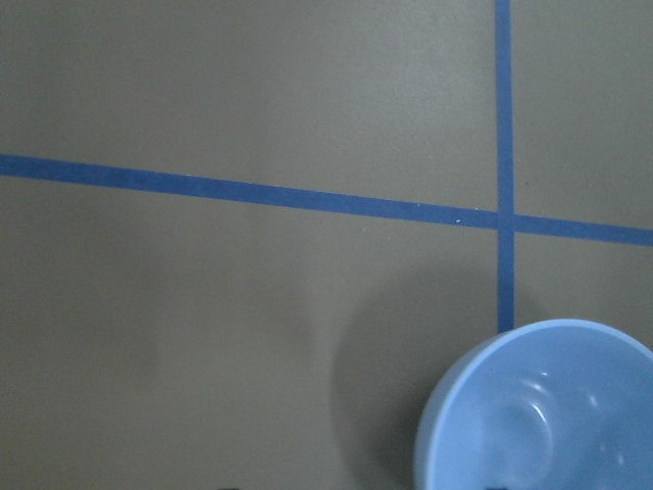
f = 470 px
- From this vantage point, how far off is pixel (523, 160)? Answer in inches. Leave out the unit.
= 10.5
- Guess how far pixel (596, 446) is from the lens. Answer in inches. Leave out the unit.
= 9.1
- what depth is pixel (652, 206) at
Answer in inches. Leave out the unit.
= 11.0
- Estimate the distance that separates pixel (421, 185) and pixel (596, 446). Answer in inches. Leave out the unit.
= 6.1
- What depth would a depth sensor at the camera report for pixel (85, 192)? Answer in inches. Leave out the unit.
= 8.7
